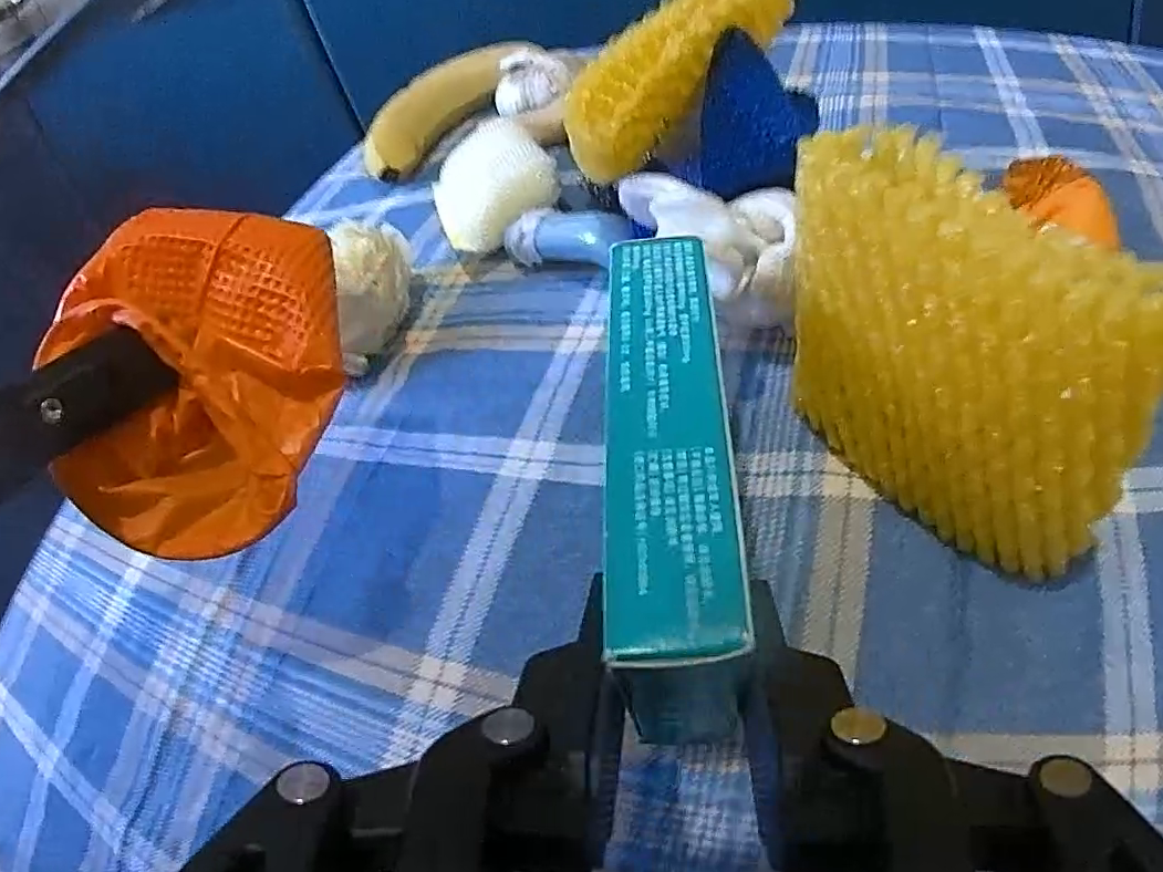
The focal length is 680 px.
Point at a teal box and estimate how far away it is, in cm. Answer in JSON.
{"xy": [677, 621], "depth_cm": 8.5}
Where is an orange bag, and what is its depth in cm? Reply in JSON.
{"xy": [229, 297], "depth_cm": 12.5}
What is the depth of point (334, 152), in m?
0.585
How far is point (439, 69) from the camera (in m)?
0.359
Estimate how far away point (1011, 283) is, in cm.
9.5
